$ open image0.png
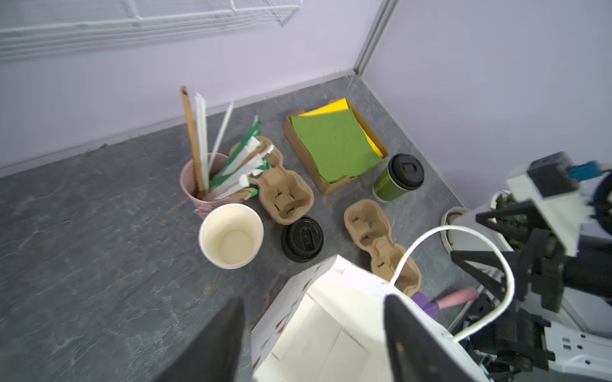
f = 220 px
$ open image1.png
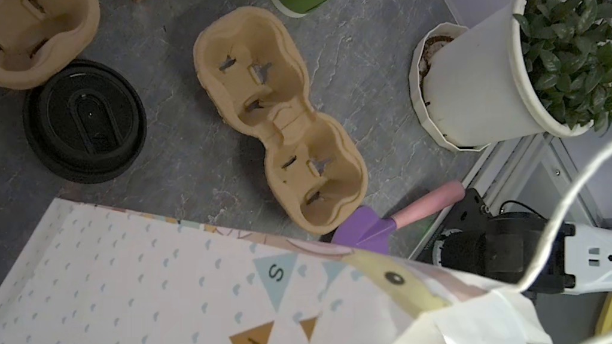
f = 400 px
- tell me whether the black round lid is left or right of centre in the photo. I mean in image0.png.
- Right
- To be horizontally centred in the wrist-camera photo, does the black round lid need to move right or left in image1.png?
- Right
